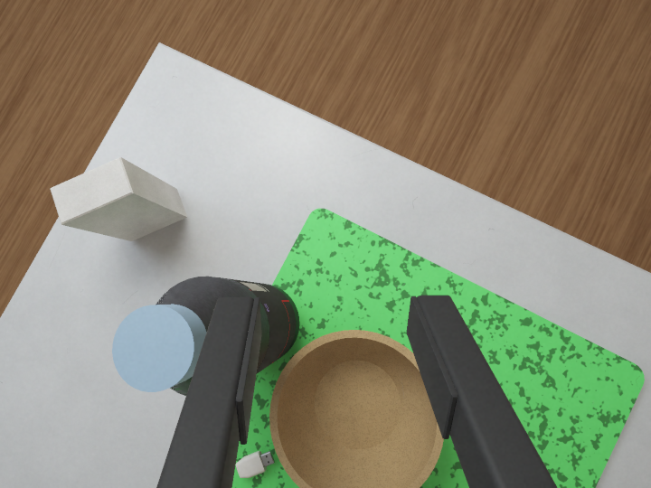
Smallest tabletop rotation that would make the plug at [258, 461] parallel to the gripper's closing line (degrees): 22
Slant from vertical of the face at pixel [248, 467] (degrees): 88
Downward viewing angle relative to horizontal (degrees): 81
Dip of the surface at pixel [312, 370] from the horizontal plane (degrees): 53
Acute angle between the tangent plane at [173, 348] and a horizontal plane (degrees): 0
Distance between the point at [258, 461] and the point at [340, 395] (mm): 69
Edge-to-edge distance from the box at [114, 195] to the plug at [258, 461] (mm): 170
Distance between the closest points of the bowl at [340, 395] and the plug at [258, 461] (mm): 27
